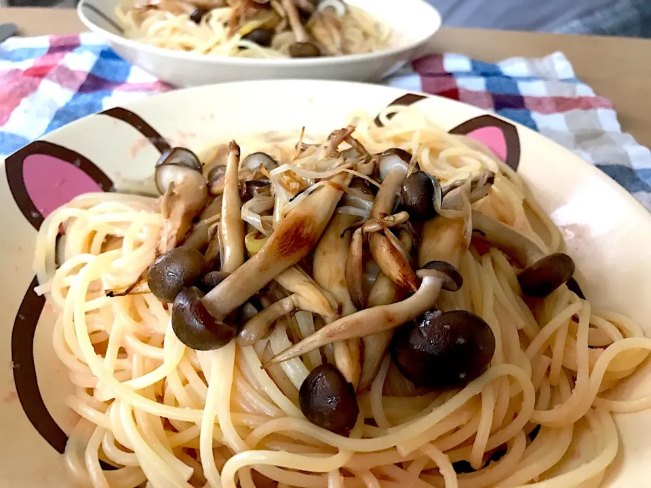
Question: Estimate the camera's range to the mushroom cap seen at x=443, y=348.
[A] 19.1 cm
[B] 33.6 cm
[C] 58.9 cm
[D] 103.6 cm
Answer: A

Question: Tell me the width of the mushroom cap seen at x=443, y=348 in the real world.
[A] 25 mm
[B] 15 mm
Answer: A

